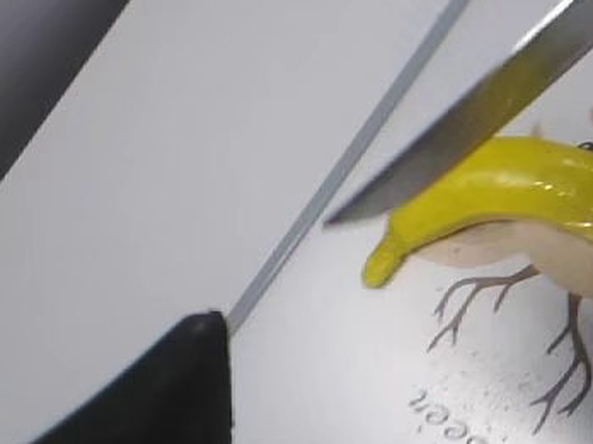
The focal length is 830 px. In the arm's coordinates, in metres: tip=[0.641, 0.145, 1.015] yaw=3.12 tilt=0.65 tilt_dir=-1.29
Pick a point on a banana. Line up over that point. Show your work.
Banana: at (566, 187)
Spot straight below the gripper: (532, 381)
Error right in the picture: about 0.017 m
Error up in the picture: about 0.072 m
Picture right, in the arm's axes = (cos(yaw), sin(yaw)) = (cos(3.12), sin(3.12)) = (-1.000, 0.022)
Picture up, in the arm's axes = (-sin(yaw), cos(yaw)) = (-0.022, -1.000)
Move = error right * picture right + error up * picture up = 0.017 * (-1.000, 0.022) + 0.072 * (-0.022, -1.000) = (-0.019, -0.072) m
New position = tip + move = (0.641, 0.145) + (-0.019, -0.072) = (0.622, 0.073) m
Distance to move = sqrt((-0.019)^2 + (-0.072)^2) = 0.074 m
Lined up before the move (within 0.02 m)? 0.074 >= 0.02, so no
